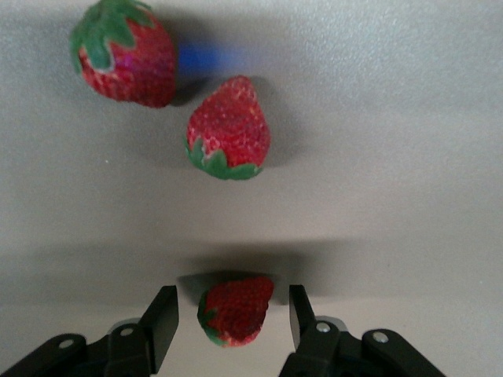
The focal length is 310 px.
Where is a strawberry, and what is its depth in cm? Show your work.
Pixel: (121, 47)
Endpoints: (71, 53), (174, 53)
Size in pixels = 174 − 71 = 103 px
Real size ≈ 3.0 cm
Depth = focal length × real size / size in pixels = 310 × 3.0 / 103 = 9.0 cm
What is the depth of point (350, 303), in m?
0.165
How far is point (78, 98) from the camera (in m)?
0.119
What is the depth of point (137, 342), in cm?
10.7
